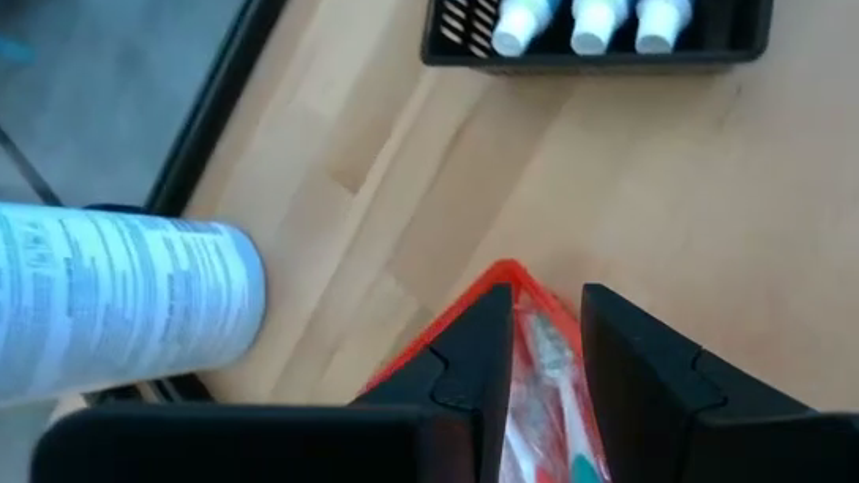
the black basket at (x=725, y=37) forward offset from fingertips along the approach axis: 160 mm
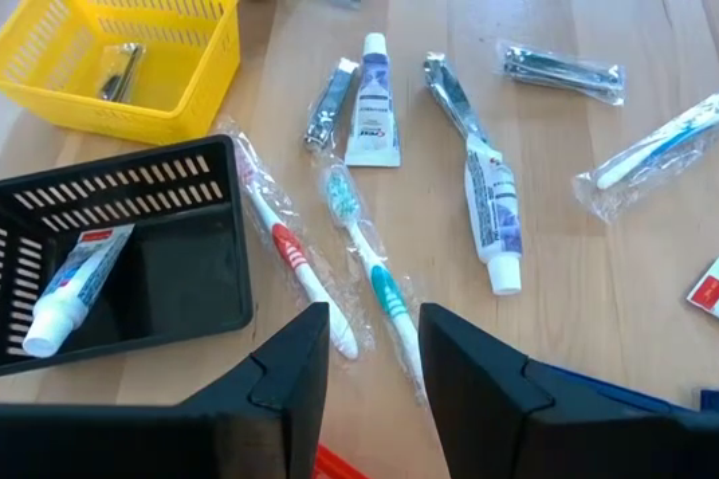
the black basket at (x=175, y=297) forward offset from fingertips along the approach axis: 143 mm
